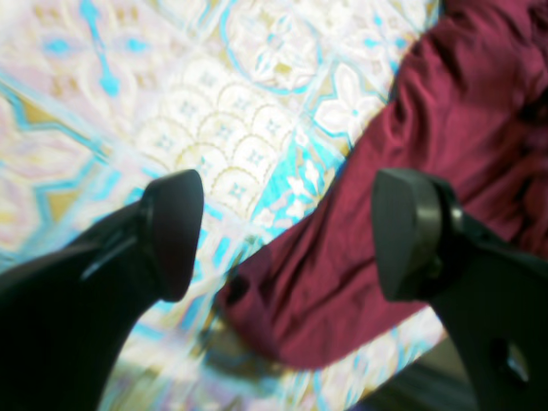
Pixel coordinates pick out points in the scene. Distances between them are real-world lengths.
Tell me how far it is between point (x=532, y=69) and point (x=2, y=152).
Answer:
50.9 centimeters
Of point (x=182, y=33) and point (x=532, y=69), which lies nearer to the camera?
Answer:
point (x=182, y=33)
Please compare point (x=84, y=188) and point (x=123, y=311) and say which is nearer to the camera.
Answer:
point (x=123, y=311)
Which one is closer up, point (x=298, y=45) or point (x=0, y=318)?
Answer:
point (x=0, y=318)
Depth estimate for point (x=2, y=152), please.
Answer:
17.5 centimeters
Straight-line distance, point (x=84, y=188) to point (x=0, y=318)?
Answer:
15.2 centimeters
